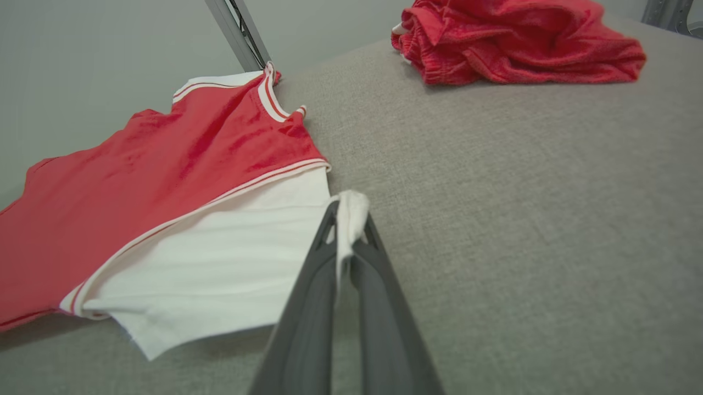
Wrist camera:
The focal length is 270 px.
Prompt: Please tell me the depth of pixel x=486, y=291 as seen from the camera. Answer in m. Round it. Format: JSON
Response: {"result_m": 0.11}

Prompt: distance from camera to pixel x=52, y=117 (m)? Round it. Format: JSON
Response: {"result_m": 0.64}

Prompt: Work out how far pixel x=486, y=291 is from pixel x=52, y=117. Answer in m. Round it. Format: JSON
Response: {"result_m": 1.00}

Prompt: What depth would a depth sensor at the camera report for pixel x=102, y=115 (m)? Round it. Format: JSON
Response: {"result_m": 0.66}

Prompt: I'm wondering how far pixel x=107, y=241 is from pixel x=523, y=143. Answer in m. Round it. Format: JSON
Response: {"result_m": 0.27}

